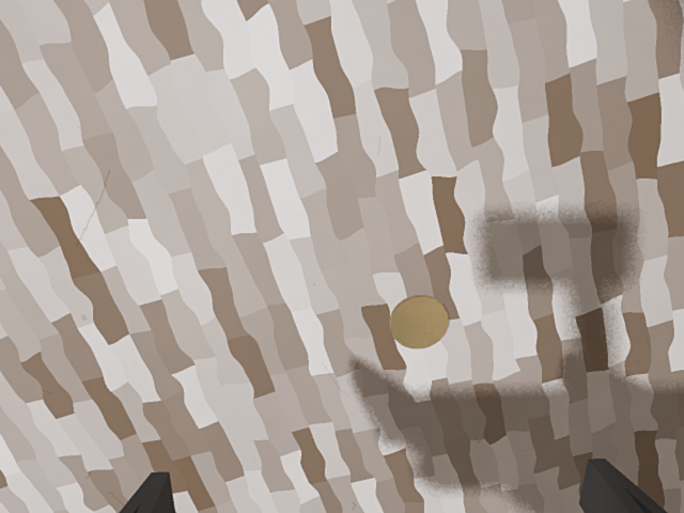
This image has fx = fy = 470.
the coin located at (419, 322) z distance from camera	19.4 cm
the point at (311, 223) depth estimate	18.1 cm
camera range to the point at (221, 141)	17.0 cm
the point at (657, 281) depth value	19.3 cm
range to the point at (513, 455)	22.1 cm
